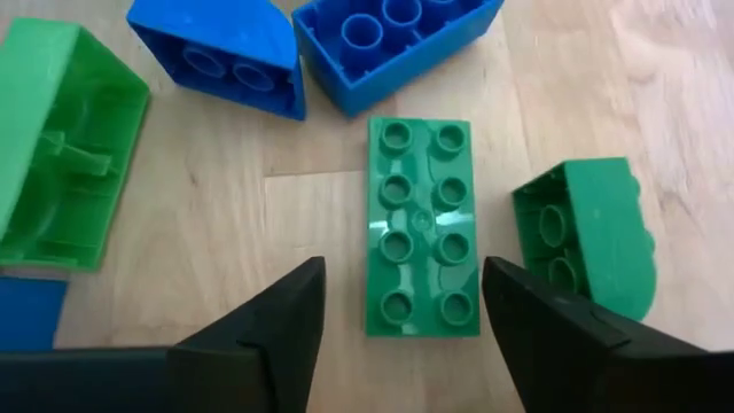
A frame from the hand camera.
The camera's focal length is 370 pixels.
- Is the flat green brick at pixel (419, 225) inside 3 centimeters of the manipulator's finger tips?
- Yes.
